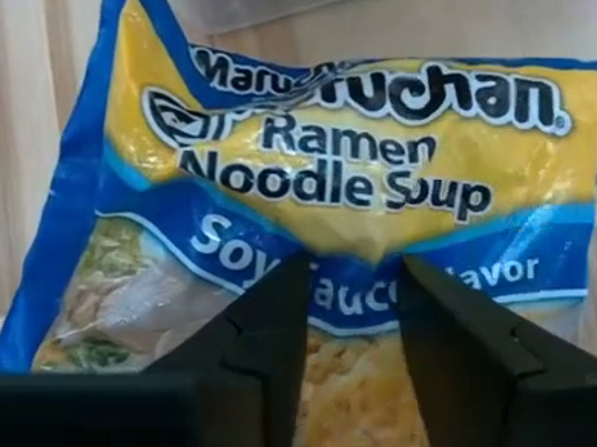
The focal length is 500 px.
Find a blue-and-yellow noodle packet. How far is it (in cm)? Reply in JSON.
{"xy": [240, 162], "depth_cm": 9.6}
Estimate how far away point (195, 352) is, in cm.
6.2
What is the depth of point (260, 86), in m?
0.112
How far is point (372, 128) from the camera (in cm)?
10.0
